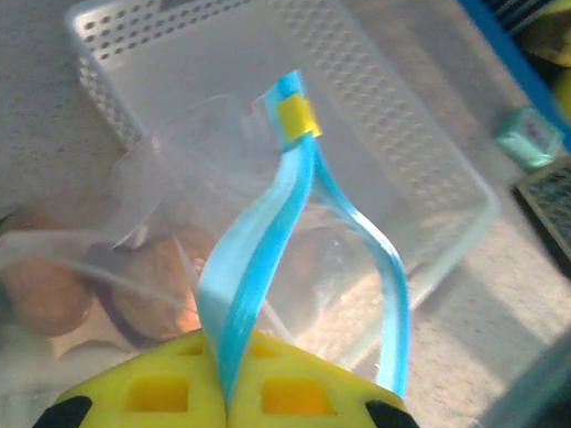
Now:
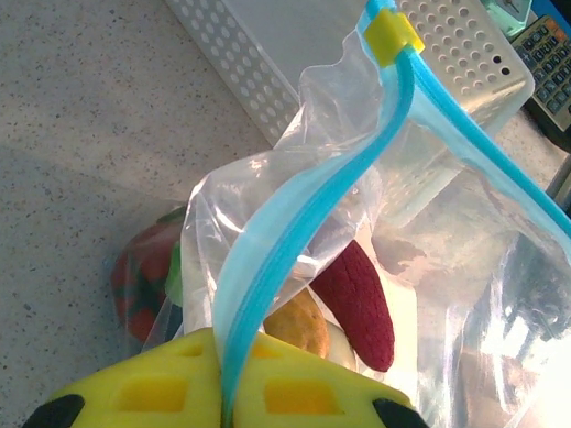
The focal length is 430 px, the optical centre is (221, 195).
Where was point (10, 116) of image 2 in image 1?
[19, 141]
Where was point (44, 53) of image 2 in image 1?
[66, 96]
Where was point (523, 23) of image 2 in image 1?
[547, 156]
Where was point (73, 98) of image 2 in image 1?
[79, 138]
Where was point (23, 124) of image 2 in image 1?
[28, 151]
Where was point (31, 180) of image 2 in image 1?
[18, 200]
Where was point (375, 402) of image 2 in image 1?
on the gripper
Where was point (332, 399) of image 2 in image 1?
on the gripper
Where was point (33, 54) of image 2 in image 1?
[57, 95]
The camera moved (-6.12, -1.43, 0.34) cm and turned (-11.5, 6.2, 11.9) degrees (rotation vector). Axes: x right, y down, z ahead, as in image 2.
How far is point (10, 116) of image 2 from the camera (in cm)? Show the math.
Same point in image 1: (19, 141)
Lens distortion: small
Corrected for the turn = (19, 141) rotated by (11.5, -6.2, -11.9) degrees = (-67, 98)
Shift in x = -67 − 10 = -77 px
Pixels from centre = -67 − 221 = -288 px
Depth = (focal length × move right − pixels from centre × move ahead) ÷ shift = (430 × (-6.12) − (-288) × 0.34) ÷ (-77) = (-2631.6 − (-97.92)) ÷ (-77) = -2533.68 ÷ (-77) = 32.9 cm
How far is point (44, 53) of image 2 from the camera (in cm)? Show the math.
Same point in image 1: (66, 96)
Lens distortion: small
Corrected for the turn = (66, 96) rotated by (11.5, -6.2, -11.9) degrees = (-30, 37)
Shift in x = -30 − 44 = -74 px
Pixels from centre = -30 − 221 = -251 px
Depth = (focal length × move right − pixels from centre × move ahead) ÷ shift = (430 × (-6.12) − (-251) × 0.34) ÷ (-74) = (-2631.6 − (-85.34)) ÷ (-74) = -2546.26 ÷ (-74) = 34.4 cm
